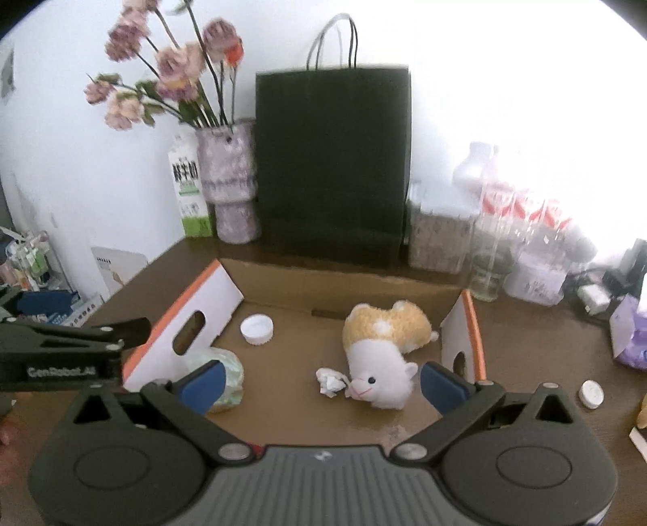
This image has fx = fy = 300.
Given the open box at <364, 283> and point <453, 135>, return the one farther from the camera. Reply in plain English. I'd go with point <453, 135>.
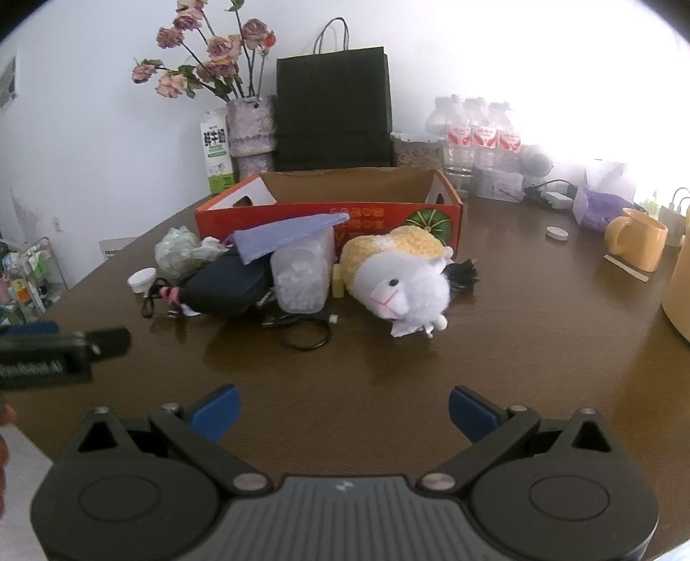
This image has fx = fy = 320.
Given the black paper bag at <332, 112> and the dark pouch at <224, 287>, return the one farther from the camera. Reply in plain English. I'd go with the black paper bag.
